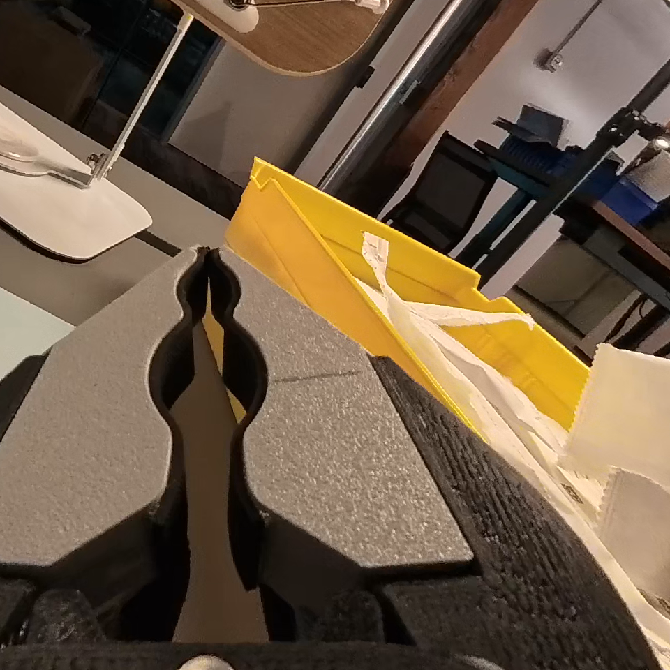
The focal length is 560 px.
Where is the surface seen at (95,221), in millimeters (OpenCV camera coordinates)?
(-163, -77, 349)

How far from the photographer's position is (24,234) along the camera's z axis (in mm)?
274

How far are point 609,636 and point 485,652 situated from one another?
13 mm

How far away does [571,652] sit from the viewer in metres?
0.065

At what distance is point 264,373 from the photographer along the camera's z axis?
9.3 cm

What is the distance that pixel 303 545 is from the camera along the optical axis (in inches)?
2.75

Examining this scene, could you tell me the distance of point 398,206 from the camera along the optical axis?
3339 mm

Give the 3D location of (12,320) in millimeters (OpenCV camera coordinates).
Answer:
(-142, -6, 222)

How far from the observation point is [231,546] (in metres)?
0.205

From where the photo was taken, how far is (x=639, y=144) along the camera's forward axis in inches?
221.74

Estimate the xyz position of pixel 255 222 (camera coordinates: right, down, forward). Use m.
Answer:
(-0.047, -0.064, 0.309)

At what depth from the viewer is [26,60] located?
2204 mm

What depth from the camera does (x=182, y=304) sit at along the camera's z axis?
106 millimetres
